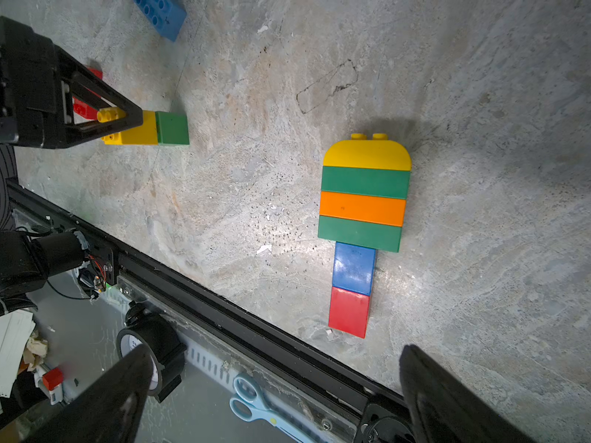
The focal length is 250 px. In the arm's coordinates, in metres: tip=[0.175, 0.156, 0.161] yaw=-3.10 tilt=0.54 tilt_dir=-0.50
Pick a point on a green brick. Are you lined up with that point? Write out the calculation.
Green brick: pixel (373, 236)
Going straight down, the gripper lands at: (345, 256)
Offset right in the image: about 0.021 m
Offset up in the image: about 0.018 m
Image right, in the arm's axes = (cos(yaw), sin(yaw)) = (cos(-3.10), sin(-3.10)) = (-0.999, -0.042)
Image up, in the arm's axes = (-sin(yaw), cos(yaw)) = (0.042, -0.999)
Move = offset right * image right + offset up * image up = 0.021 * (-0.999, -0.042) + 0.018 * (0.042, -0.999) = (-0.020, -0.019) m
New position = tip + move = (0.175, 0.156) + (-0.020, -0.019) = (0.155, 0.137) m
Distance to move = sqrt((-0.020)^2 + (-0.019)^2) = 0.028 m
Lined up (within 0.02 m)? 0.028 >= 0.02, so no
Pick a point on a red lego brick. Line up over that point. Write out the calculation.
Red lego brick: pixel (348, 303)
Going straight down, the gripper lands at: (345, 256)
Offset right in the image: about 0.005 m
Offset up in the image: about -0.039 m
Image right, in the arm's axes = (cos(yaw), sin(yaw)) = (cos(-3.10), sin(-3.10)) = (-0.999, -0.042)
Image up, in the arm's axes = (-sin(yaw), cos(yaw)) = (0.042, -0.999)
Move = offset right * image right + offset up * image up = 0.005 * (-0.999, -0.042) + (-0.039) * (0.042, -0.999) = (-0.007, 0.039) m
New position = tip + move = (0.175, 0.156) + (-0.007, 0.039) = (0.168, 0.195) m
Distance to move = sqrt((-0.007)^2 + 0.039^2) = 0.040 m
Lined up before the move (within 0.02 m)? 0.040 >= 0.02, so no
